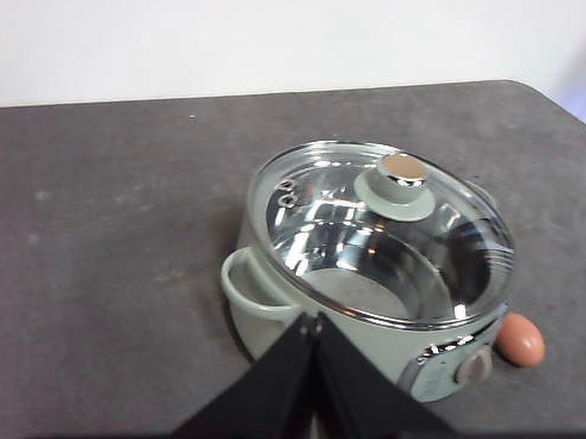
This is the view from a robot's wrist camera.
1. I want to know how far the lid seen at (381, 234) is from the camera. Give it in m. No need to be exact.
0.57 m.
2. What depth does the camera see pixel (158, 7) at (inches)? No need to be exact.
29 in.
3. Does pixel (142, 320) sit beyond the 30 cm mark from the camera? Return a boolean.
True
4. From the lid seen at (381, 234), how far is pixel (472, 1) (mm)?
619 mm.
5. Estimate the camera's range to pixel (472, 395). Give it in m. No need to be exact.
0.51 m.
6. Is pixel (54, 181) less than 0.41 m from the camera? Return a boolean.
False
